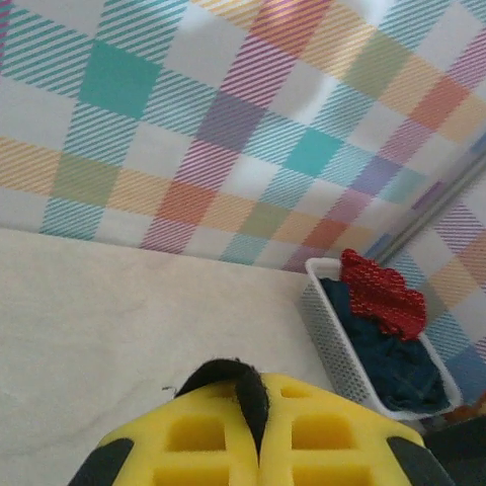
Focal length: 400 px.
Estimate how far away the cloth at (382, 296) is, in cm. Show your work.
True size ~ 20.1 cm
Edges: (340, 272), (425, 321)
Size in pixels = sqrt((425 - 340)**2 + (321 - 272)**2) = 98 px
Distance from the camera = focal length * true size / size in pixels = 400 * 20.1 / 98 = 82.0 cm
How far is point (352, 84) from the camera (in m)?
0.639
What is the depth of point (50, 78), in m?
0.501
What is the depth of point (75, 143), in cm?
57.4
